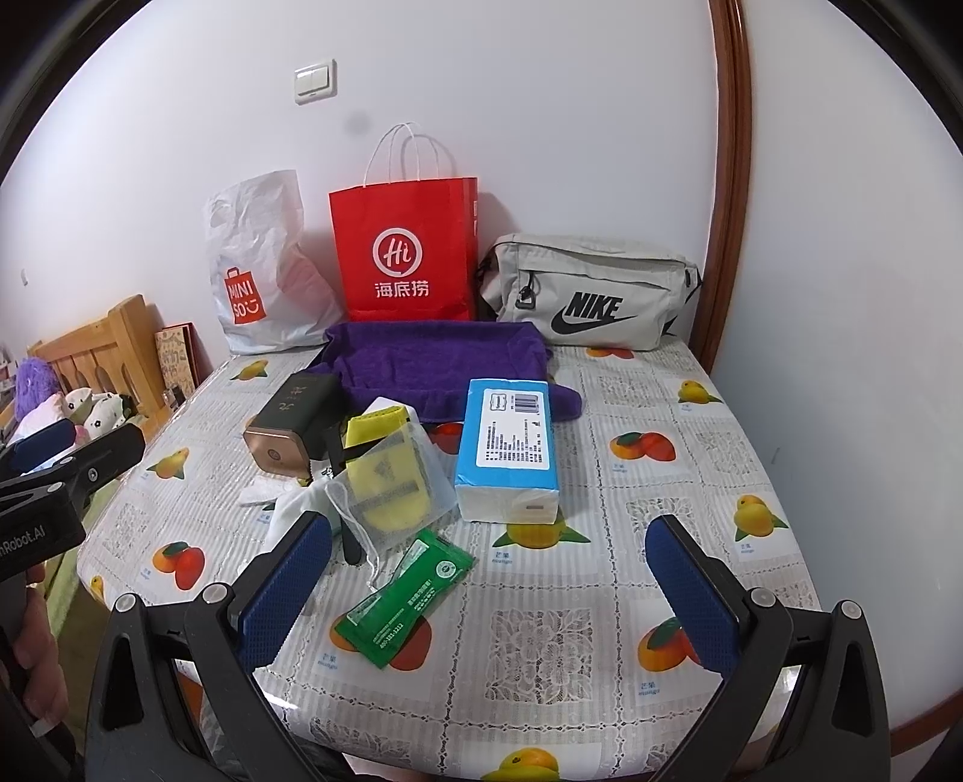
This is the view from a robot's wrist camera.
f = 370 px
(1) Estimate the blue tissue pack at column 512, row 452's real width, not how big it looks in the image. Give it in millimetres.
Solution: 86 millimetres
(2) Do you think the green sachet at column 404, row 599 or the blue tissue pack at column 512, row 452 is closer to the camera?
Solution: the green sachet
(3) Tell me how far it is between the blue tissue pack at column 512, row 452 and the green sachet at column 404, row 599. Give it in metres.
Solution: 0.160 metres
